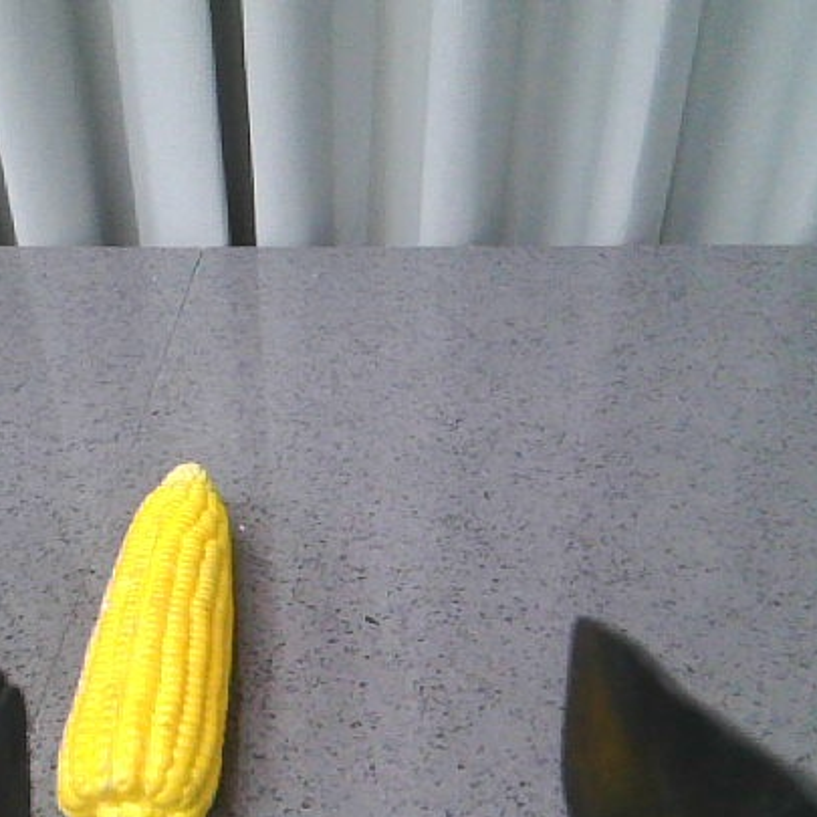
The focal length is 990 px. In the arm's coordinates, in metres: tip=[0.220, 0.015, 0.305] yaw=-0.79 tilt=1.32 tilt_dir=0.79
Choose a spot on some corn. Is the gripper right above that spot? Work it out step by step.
Corn: at (138, 771)
Where the gripper would land: below the picture
Error right in the picture ≈ -0.059 m
Error up in the picture ≈ 0.113 m
Picture right, in the arm's axes = (cos(yaw), sin(yaw)) = (cos(-0.79), sin(-0.79)) = (0.704, -0.710)
Picture up, in the arm's axes = (-sin(yaw), cos(yaw)) = (0.710, 0.704)
Move = error right * picture right + error up * picture up = -0.059 * (0.704, -0.710) + 0.113 * (0.710, 0.704) = (0.039, 0.121) m
Goal = tip + move = (0.220, 0.015) + (0.039, 0.121) = (0.259, 0.136) m
Length of the move = sqrt(0.039^2 + 0.121^2) = 0.127 m
Lined up (within 0.02 m)? 0.127 >= 0.02, so no
